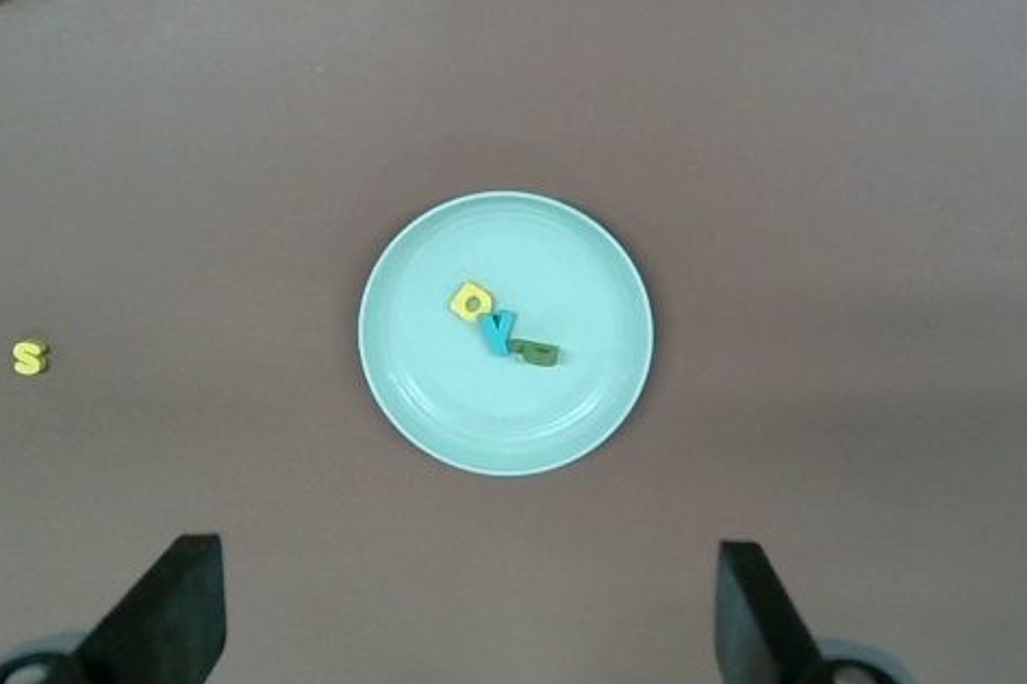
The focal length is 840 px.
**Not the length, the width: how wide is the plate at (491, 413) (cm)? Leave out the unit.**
19.9

